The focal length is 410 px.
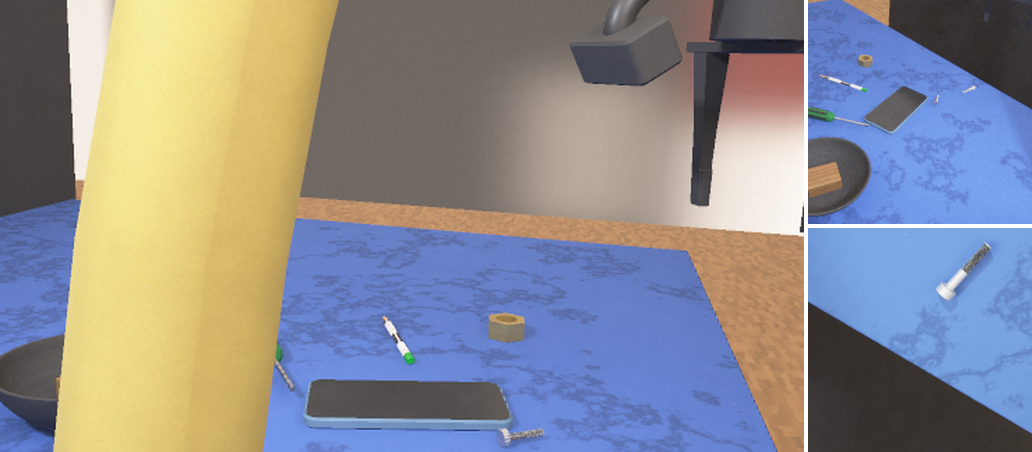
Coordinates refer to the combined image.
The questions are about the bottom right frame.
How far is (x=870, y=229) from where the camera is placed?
24.1cm

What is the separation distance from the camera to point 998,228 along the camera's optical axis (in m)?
0.24

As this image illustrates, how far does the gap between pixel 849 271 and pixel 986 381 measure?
12.3 centimetres

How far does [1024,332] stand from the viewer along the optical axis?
0.905 feet

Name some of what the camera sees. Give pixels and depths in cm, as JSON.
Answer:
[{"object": "bolt", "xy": [961, 273], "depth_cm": 24.6}]

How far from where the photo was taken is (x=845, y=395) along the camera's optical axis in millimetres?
652

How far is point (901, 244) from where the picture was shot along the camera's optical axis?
246mm

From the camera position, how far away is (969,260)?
0.25 m

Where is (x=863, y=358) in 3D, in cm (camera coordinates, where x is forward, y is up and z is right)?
(77.9, -3.6, -10.8)

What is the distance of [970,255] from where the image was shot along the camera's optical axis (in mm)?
250

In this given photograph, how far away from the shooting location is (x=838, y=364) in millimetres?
711

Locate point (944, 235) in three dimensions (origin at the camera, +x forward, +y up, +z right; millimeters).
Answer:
(244, 62, 14)
